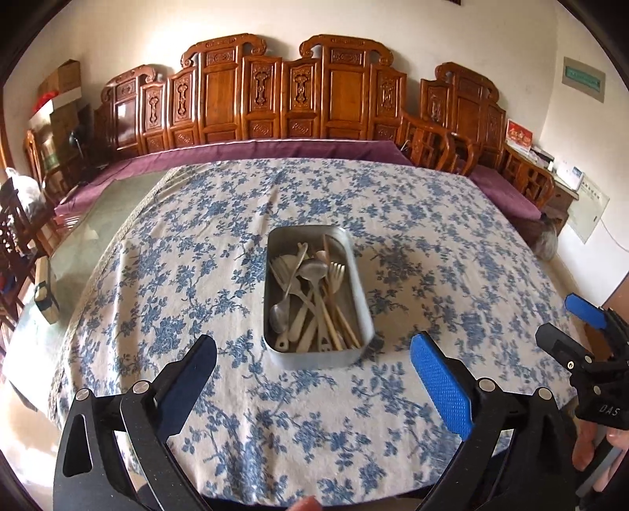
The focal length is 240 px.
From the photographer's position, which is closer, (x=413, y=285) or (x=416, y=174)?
(x=413, y=285)

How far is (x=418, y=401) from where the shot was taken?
0.804 feet

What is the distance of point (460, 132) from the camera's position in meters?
1.152

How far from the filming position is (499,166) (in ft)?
3.941

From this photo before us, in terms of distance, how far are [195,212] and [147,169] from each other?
852mm

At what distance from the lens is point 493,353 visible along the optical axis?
0.931 feet

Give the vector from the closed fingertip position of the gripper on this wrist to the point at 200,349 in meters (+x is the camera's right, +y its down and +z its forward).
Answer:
(-0.052, 0.003, -0.032)

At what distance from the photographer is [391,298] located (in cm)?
35.4

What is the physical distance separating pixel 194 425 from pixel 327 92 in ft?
4.727

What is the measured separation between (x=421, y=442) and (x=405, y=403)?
57 mm

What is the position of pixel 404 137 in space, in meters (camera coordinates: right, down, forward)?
(0.504, -0.725, 1.140)

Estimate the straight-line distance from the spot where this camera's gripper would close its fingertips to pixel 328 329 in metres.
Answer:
0.172

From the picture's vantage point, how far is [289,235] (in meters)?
0.383

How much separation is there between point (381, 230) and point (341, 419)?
14.01 inches

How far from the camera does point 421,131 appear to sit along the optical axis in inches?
36.65

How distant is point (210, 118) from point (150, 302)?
1250 mm

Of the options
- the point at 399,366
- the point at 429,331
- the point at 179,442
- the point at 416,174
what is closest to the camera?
the point at 179,442

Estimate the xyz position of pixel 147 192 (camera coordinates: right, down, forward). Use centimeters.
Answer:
(-49.1, -22.1, 56.5)

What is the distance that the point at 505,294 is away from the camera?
365 millimetres

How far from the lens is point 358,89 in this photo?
1.055 m

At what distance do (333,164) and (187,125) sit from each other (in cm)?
105.9

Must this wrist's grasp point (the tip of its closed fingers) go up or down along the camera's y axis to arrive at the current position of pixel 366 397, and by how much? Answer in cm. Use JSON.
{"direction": "down", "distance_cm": 11.9}

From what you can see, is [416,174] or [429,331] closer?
[429,331]

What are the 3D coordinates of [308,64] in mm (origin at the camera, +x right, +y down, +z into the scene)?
(-33, -1104, 969)

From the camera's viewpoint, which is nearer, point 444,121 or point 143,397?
point 143,397

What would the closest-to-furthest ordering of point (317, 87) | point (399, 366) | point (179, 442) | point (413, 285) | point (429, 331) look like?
point (179, 442) → point (399, 366) → point (429, 331) → point (413, 285) → point (317, 87)

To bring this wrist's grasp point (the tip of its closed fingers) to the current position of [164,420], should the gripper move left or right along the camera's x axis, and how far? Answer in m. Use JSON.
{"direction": "left", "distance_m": 0.052}
